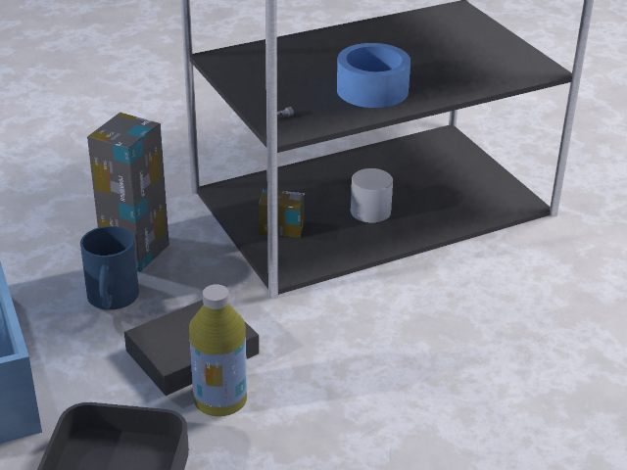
From where the picture was taken, the mug located at <111, 271> is about 1.49 m away.
The 3D distance between the surface at <157, 254> and the mug located at <111, 271> comes to 0.14 m.
From the look of it, the box located at <130, 182> is 1.51 m from the camera.
Taking depth into account, the box located at <130, 182> and the bottle located at <217, 354> are 0.32 m apart.
Measured from the camera, the closer of the surface at <463, 202> and the bottle located at <217, 354> is the bottle located at <217, 354>.
As the crow flies, the surface at <463, 202> to the surface at <179, 430> is 0.64 m.
The camera is separated from the surface at <179, 430> by 1.32 m.
